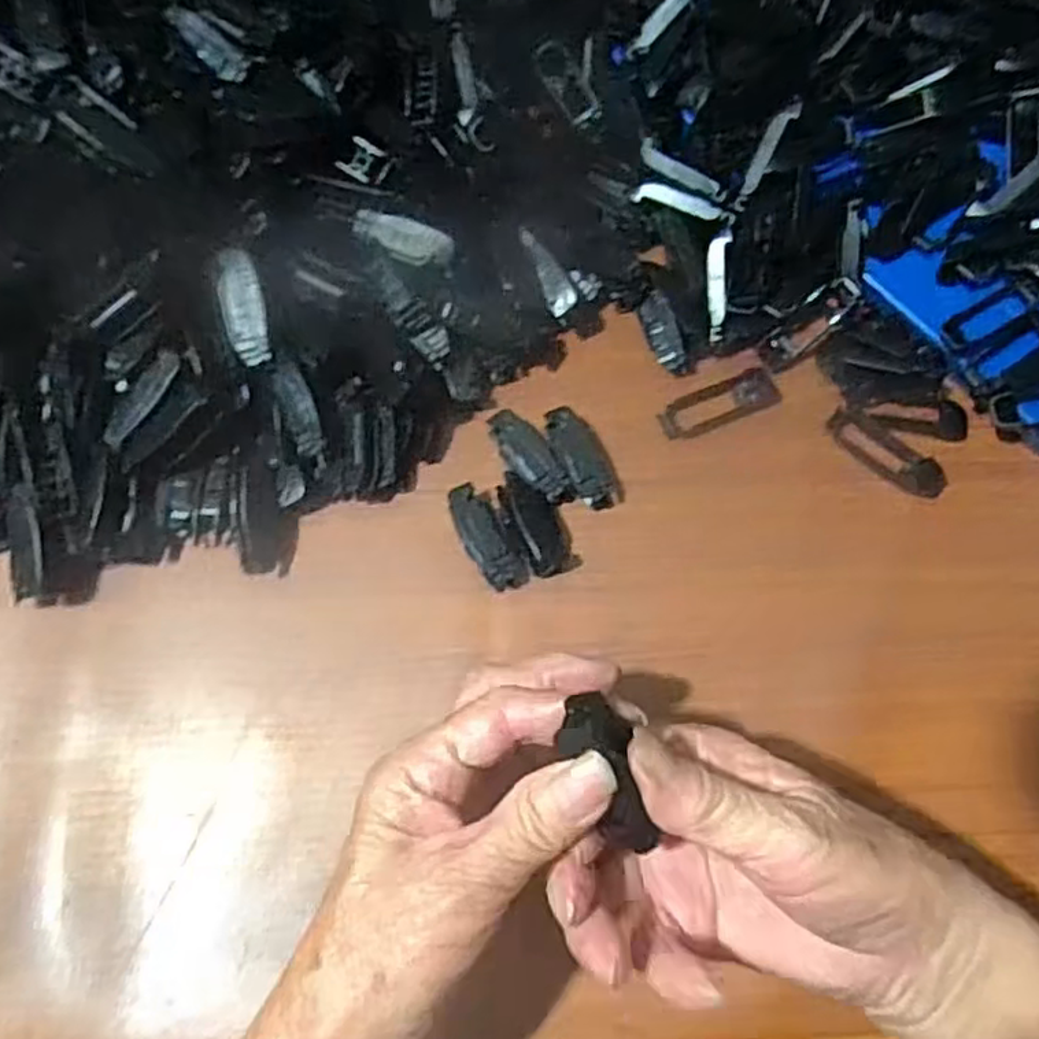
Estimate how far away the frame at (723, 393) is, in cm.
40.5
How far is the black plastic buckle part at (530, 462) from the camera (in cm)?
39.3
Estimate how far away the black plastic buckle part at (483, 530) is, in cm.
38.1
